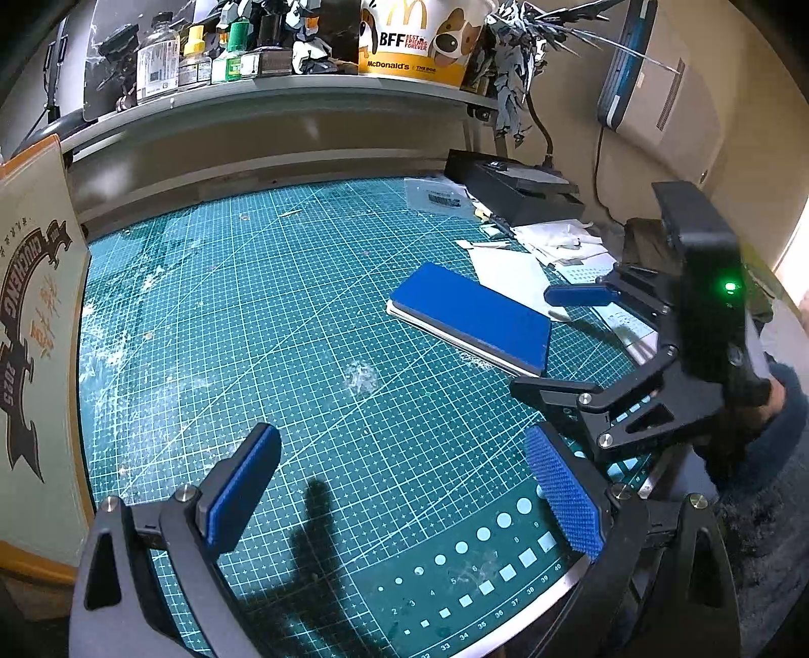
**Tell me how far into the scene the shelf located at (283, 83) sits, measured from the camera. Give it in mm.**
about 221 millimeters

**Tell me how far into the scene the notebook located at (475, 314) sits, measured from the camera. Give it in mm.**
about 215 millimeters

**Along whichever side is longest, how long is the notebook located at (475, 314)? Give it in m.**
about 0.116 meters

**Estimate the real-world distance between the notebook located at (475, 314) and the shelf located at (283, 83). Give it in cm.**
about 30.0 centimeters

